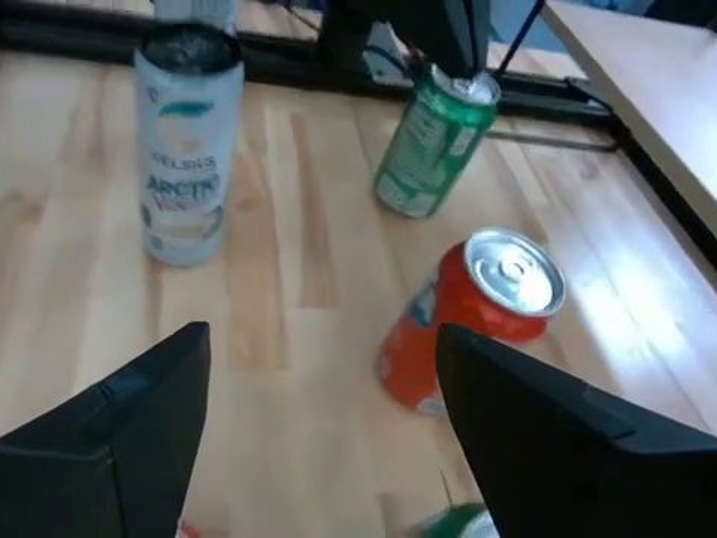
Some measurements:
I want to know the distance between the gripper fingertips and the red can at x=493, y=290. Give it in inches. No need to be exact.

6in

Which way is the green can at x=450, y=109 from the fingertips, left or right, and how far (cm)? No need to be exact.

10cm to the right

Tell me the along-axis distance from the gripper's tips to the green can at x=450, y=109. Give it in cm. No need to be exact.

27cm

